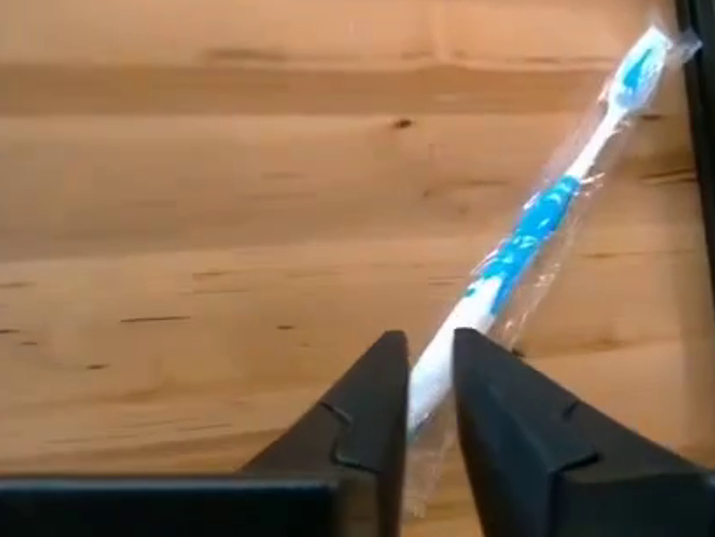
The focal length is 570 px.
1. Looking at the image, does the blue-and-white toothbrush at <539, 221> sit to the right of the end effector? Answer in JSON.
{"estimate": true}
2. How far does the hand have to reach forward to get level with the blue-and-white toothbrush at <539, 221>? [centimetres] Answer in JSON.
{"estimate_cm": 10.7}
